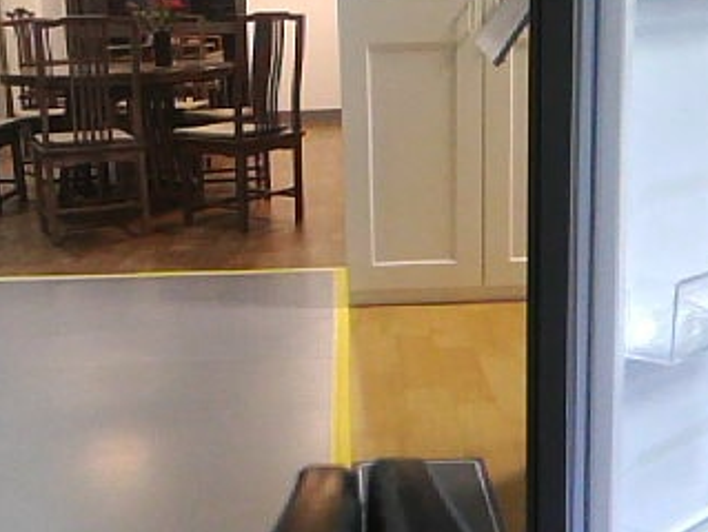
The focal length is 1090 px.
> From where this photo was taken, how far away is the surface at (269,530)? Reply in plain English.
Maybe 7.3 feet.
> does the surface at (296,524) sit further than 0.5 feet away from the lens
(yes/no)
No.
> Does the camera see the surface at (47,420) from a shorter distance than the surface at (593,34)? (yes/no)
No.
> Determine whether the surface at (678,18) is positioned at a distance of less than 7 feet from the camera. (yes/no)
Yes.
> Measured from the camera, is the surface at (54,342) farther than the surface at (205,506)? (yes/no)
Yes.
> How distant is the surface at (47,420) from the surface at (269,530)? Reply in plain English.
I'd say 3.0 feet.
